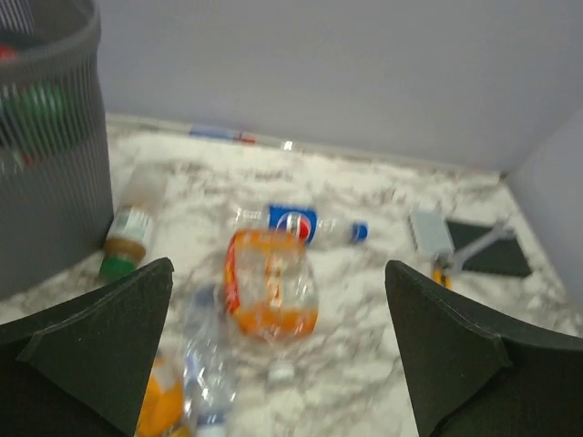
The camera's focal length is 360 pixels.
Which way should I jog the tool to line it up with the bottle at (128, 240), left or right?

For the bottle at (128, 240), it's left.

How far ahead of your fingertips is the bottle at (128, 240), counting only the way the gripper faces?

That'd be 7.4 inches.

